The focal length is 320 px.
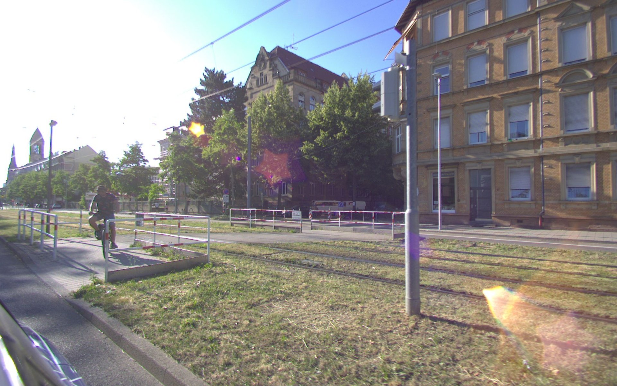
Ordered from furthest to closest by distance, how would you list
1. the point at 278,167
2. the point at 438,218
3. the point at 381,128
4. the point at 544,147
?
the point at 278,167 → the point at 381,128 → the point at 438,218 → the point at 544,147

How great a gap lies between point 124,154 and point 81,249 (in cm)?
4560

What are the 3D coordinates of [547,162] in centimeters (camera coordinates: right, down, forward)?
(1379, -160, 1811)

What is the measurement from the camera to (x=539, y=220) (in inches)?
723

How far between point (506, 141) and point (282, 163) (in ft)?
64.5

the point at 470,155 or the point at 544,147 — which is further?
the point at 470,155

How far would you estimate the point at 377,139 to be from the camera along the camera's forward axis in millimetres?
28434

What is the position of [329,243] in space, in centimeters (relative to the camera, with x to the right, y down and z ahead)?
(86, 165, 1050)

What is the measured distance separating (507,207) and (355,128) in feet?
40.9

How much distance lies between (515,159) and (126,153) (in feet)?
166

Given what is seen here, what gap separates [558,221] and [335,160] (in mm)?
15708

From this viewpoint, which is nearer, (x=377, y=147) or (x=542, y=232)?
(x=542, y=232)

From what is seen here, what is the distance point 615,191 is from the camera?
16.2m

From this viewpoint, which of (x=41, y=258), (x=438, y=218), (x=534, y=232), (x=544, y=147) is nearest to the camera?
(x=41, y=258)

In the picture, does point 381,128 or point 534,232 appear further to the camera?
point 381,128

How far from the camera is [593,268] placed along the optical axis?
655 cm

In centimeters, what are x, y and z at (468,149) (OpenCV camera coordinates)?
(1080, -268, 2105)

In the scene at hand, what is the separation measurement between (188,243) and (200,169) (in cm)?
3064

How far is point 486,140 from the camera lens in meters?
20.6

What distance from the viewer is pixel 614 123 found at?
16275 millimetres

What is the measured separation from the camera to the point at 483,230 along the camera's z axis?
17.6 meters

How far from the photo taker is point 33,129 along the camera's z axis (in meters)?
19.3

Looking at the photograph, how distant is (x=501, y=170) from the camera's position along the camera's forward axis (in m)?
19.8
